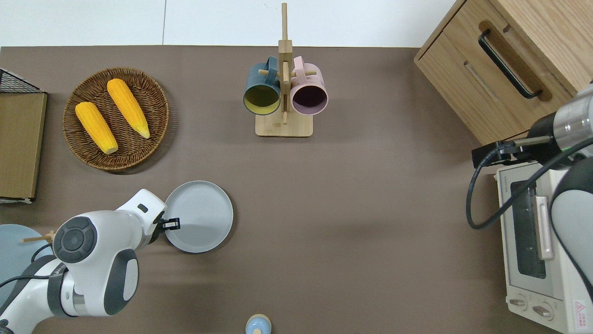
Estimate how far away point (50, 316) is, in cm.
53.0
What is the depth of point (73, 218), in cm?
50.8
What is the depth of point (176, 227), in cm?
75.6
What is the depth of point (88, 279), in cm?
50.2
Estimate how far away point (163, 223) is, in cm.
73.9
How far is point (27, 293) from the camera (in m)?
0.51
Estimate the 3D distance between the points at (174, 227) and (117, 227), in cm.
21.7
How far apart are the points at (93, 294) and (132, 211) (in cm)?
17.0
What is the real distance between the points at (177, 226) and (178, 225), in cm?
0.3
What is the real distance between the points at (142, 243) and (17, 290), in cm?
19.3
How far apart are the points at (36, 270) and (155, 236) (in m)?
0.21
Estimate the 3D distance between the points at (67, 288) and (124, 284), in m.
0.08
